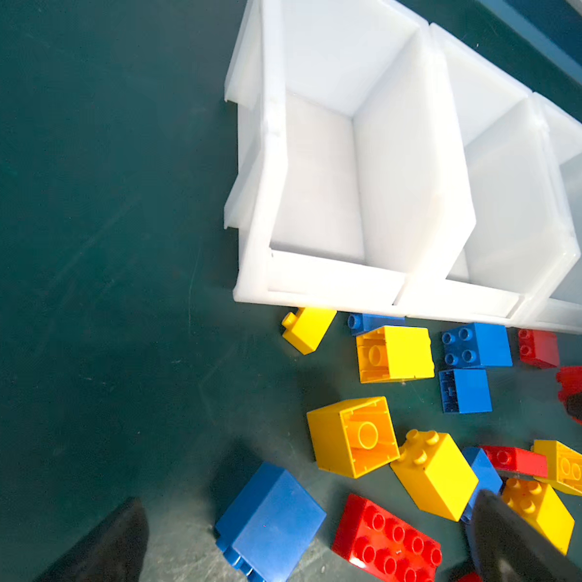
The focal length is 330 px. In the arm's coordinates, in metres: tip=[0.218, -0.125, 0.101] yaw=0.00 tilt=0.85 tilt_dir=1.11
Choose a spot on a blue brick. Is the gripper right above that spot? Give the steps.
Blue brick: pixel (465, 389)
Where the gripper would land: (225, 461)
Gap right in the image ≈ 0.176 m
Gap up in the image ≈ 0.037 m
Image right, in the arm's axes = (cos(yaw), sin(yaw)) = (cos(0.00), sin(0.00)) = (1.000, 0.000)
Image up, in the arm's axes = (-sin(yaw), cos(yaw)) = (0.000, 1.000)
Move = gap right × image right + gap up × image up = 0.176 × (1.000, 0.000) + 0.037 × (0.000, 1.000) = (0.176, 0.037) m
Goal = tip + move = (0.218, -0.125) + (0.176, 0.037) = (0.394, -0.088) m
Length of the move = √(0.176² + 0.037²) = 0.180 m
Lined up (within 0.02 m)? 0.180 ≥ 0.02, so no
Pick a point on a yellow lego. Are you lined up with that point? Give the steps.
Yellow lego: pixel (433, 471)
Where the gripper would land: (225, 461)
Gap right in the image ≈ 0.119 m
Gap up in the image ≈ -0.010 m
Image right, in the arm's axes = (cos(yaw), sin(yaw)) = (cos(0.00), sin(0.00)) = (1.000, 0.000)
Image up, in the arm's axes = (-sin(yaw), cos(yaw)) = (0.000, 1.000)
Move = gap right × image right + gap up × image up = 0.119 × (1.000, 0.000) + (-0.010) × (0.000, 1.000) = (0.119, -0.010) m
Goal = tip + move = (0.218, -0.125) + (0.119, -0.010) = (0.337, -0.135) m
Length of the move = √(0.119² + (-0.010)²) = 0.119 m
Lined up (within 0.02 m)? 0.119 ≥ 0.02, so no
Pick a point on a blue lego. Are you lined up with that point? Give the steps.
Blue lego: pixel (475, 344)
Where the gripper would land: (225, 461)
Gap right in the image ≈ 0.176 m
Gap up in the image ≈ 0.067 m
Image right, in the arm's axes = (cos(yaw), sin(yaw)) = (cos(0.00), sin(0.00)) = (1.000, 0.000)
Image up, in the arm's axes = (-sin(yaw), cos(yaw)) = (0.000, 1.000)
Move = gap right × image right + gap up × image up = 0.176 × (1.000, 0.000) + 0.067 × (0.000, 1.000) = (0.176, 0.067) m
Goal = tip + move = (0.218, -0.125) + (0.176, 0.067) = (0.394, -0.058) m
Length of the move = √(0.176² + 0.067²) = 0.188 m
Lined up (within 0.02 m)? 0.188 ≥ 0.02, so no
